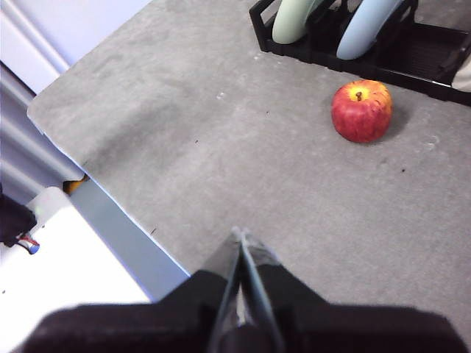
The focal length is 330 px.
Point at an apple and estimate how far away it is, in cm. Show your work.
Location: (362, 103)
Opposite edges: (361, 80), (361, 142)
Apparent size = 142 - 80 = 62 px
True size ≈ 7.5 cm
Depth = focal length · true size / apparent size = 330 · 7.5 / 62 = 39.9 cm
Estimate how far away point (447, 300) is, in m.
0.309
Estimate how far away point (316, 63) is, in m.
0.539
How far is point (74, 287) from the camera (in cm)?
44.1
